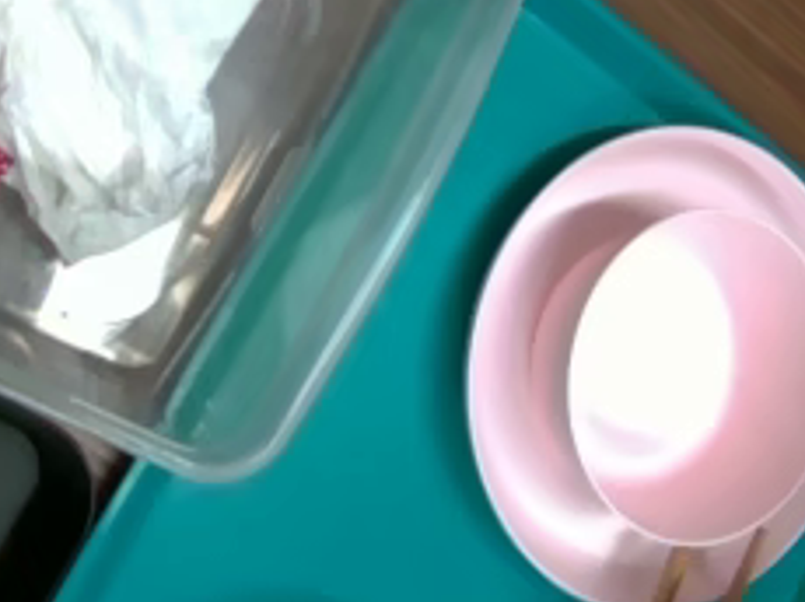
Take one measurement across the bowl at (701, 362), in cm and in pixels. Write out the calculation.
True span: about 13.1 cm
Edges: (703, 211), (703, 544)
Apparent span = 544 - 211 = 333 px
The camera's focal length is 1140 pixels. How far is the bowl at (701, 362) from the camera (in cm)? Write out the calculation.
Distance from the camera = focal length * true span / apparent span = 1140 * 13.1 / 333 = 44.8 cm
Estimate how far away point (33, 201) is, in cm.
32.1
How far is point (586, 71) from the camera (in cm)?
43.4
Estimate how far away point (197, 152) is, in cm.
34.9
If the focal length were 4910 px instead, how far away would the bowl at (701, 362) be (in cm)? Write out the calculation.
Distance from the camera = focal length * true span / apparent span = 4910 * 13.1 / 333 = 193.2 cm
